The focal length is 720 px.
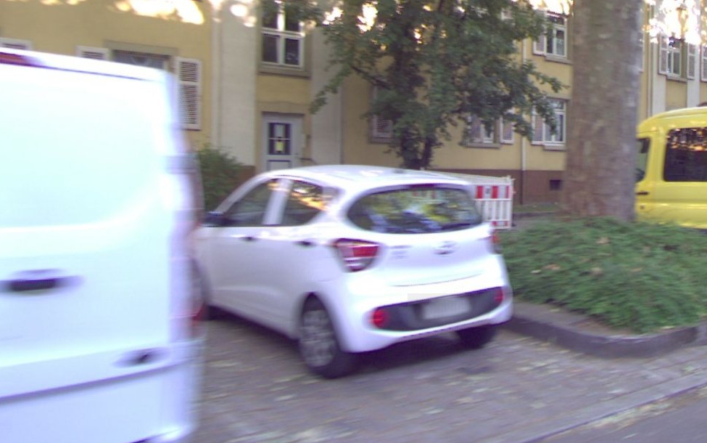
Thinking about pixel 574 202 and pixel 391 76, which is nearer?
pixel 574 202

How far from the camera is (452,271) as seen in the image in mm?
5486

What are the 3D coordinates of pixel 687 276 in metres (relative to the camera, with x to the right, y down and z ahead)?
(3.20, 0.52, 6.59)

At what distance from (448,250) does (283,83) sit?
45.2ft

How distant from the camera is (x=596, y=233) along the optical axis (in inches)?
294

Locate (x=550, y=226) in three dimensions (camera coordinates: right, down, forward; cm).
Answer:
(226, 6, 811)

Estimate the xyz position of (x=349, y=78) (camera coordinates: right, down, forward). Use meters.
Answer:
(-0.11, -3.73, 19.56)

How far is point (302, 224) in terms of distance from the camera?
18.9ft

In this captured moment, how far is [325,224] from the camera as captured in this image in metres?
5.54

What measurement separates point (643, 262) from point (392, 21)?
418 inches

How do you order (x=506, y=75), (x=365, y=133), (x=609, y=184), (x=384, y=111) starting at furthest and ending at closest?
1. (x=365, y=133)
2. (x=384, y=111)
3. (x=506, y=75)
4. (x=609, y=184)

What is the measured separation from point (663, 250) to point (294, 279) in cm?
405

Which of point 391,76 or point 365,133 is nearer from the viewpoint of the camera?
point 391,76

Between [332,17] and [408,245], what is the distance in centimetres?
1477

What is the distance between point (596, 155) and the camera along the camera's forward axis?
310 inches

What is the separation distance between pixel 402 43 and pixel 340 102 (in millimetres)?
2690

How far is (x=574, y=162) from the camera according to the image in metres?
8.09

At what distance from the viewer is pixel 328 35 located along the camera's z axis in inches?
745

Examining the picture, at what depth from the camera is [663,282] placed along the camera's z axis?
20.3 ft

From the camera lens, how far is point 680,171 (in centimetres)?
984

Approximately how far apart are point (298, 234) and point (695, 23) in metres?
27.5

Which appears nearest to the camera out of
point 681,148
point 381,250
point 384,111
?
point 381,250
